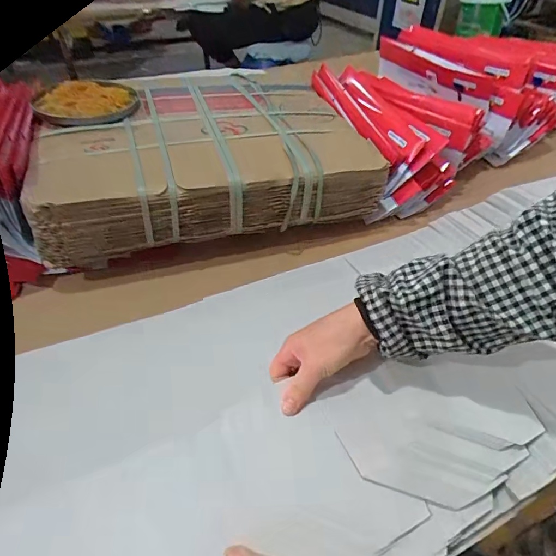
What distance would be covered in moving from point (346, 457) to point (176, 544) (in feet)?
0.559

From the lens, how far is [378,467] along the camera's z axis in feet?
1.230

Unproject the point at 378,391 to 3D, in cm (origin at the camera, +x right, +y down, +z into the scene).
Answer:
(10.3, 11.6, 41.6)

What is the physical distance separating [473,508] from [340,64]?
1.302 meters

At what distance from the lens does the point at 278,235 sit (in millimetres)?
636

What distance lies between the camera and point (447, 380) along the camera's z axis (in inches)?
16.86

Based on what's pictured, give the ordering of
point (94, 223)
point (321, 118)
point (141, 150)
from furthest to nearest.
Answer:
point (321, 118), point (141, 150), point (94, 223)

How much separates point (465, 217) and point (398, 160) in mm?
155

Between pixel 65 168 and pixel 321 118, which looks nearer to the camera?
pixel 65 168

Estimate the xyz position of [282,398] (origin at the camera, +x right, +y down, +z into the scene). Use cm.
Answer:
(0.4, 12.3, 41.4)

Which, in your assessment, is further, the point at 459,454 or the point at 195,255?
the point at 195,255

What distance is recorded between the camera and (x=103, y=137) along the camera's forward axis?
0.582m

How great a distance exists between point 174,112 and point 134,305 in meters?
0.320

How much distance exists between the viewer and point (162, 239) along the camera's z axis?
568 millimetres

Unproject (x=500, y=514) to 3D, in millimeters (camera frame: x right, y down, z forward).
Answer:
(201, 215, 368)

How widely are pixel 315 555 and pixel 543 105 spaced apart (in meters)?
0.932

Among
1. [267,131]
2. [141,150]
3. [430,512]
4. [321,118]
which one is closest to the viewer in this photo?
[430,512]

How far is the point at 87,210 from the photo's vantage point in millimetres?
504

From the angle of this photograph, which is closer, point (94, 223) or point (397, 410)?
point (397, 410)

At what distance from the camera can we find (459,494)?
0.363 m

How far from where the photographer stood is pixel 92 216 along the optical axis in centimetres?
51.2

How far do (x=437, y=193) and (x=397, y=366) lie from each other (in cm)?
44.0

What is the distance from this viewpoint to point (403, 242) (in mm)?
668
